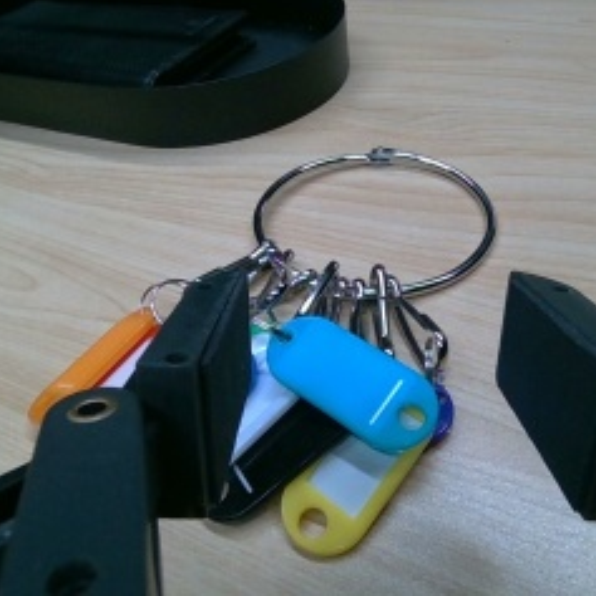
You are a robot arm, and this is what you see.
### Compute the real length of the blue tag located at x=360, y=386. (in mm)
I'd put the blue tag located at x=360, y=386 at 47 millimeters.

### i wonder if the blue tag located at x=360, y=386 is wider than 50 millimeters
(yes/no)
No.

